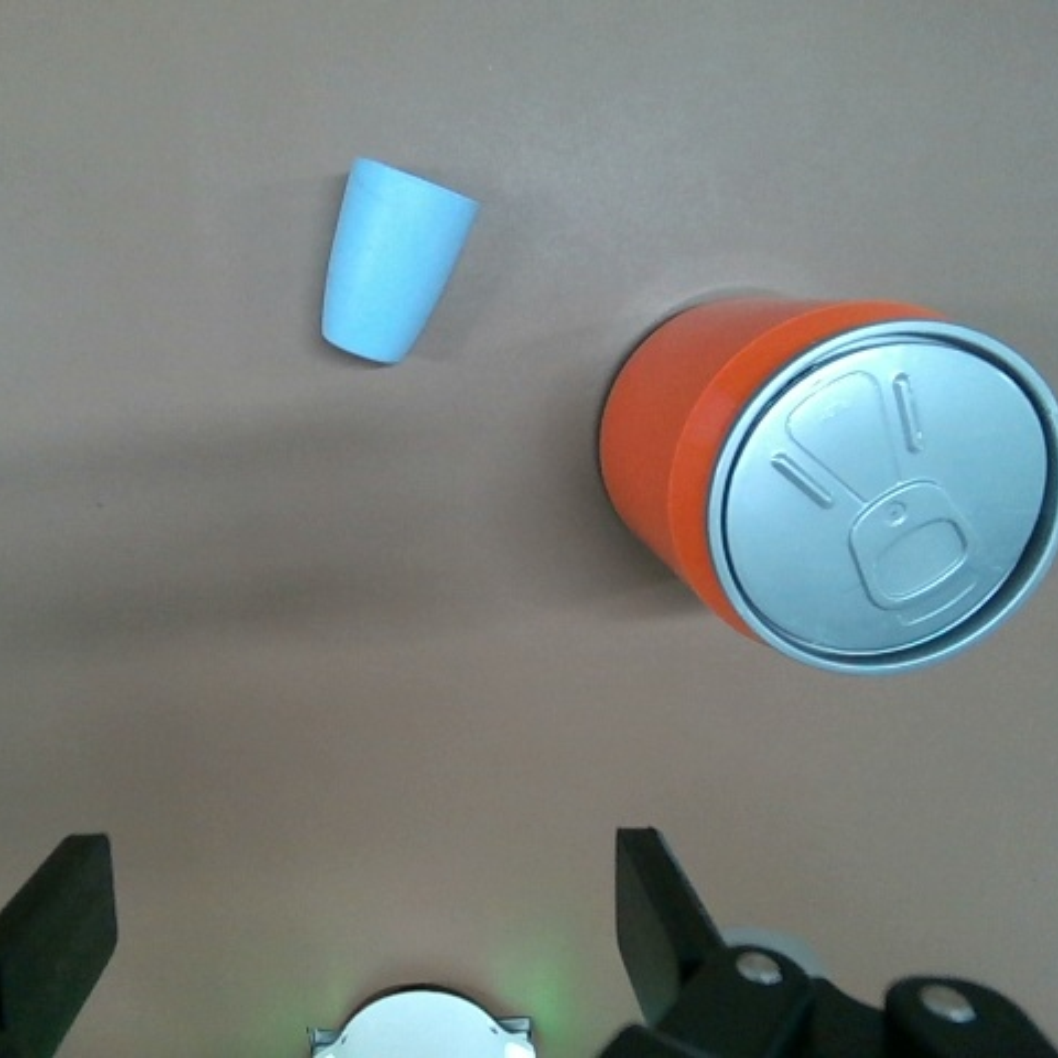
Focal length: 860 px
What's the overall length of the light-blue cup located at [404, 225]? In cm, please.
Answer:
10.9 cm.
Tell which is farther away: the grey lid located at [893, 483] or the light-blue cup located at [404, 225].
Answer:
The light-blue cup.
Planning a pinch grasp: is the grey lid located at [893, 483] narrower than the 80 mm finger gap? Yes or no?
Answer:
No.
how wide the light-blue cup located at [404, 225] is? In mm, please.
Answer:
70 mm.
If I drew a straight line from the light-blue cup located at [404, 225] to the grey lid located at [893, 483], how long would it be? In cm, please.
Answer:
28.9 cm.
